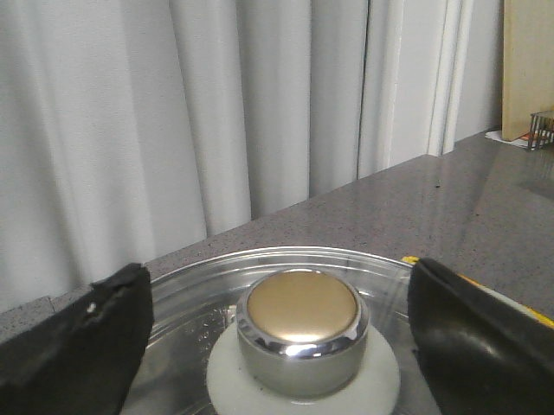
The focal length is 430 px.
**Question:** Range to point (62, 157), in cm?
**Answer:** approximately 44.0 cm

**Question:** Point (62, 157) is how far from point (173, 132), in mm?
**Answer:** approximately 114 mm

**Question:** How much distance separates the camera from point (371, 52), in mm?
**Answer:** approximately 669 mm

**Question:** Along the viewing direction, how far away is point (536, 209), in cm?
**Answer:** approximately 62.1 cm

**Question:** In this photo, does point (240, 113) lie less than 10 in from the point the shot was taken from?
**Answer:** no

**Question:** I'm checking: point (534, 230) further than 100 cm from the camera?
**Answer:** no

